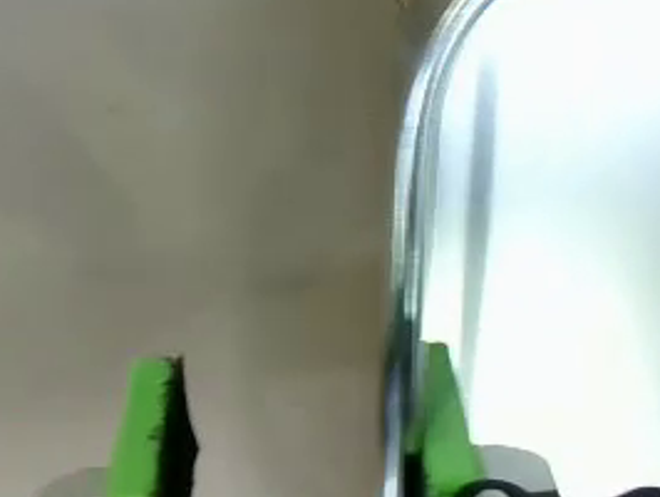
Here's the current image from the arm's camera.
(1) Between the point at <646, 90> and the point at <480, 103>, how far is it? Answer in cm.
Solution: about 3.4 cm
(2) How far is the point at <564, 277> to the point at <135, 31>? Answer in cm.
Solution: about 9.8 cm
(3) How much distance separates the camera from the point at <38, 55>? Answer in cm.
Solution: about 15.2 cm
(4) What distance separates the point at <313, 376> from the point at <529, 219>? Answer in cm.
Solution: about 5.5 cm
